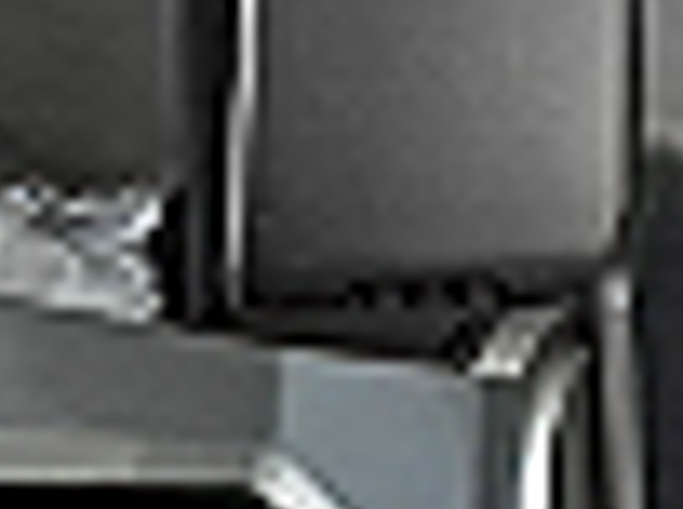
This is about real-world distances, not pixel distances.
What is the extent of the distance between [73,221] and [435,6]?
16.4cm

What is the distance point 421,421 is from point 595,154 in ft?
0.501

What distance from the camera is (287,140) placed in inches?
20.31

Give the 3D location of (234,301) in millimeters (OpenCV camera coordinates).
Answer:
(-41, 20, 515)

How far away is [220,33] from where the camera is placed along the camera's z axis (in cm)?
52.3

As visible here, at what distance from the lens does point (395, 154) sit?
48.9 centimetres

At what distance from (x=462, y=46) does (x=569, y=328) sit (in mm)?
157

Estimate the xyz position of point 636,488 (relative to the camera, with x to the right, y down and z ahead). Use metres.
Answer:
(0.087, 0.070, 0.349)

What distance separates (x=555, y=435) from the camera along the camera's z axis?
0.346 metres

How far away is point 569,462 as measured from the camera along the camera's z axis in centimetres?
34.7

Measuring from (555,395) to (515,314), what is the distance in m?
0.036

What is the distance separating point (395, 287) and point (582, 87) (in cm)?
10.4

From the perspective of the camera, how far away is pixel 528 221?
45.0 centimetres

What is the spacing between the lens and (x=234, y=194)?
20.46 inches

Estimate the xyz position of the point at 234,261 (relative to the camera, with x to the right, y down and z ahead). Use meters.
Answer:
(-0.041, 0.004, 0.518)

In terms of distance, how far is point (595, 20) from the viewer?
0.449m

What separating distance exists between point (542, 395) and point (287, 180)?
195 mm

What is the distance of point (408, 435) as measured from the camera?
32.9 cm
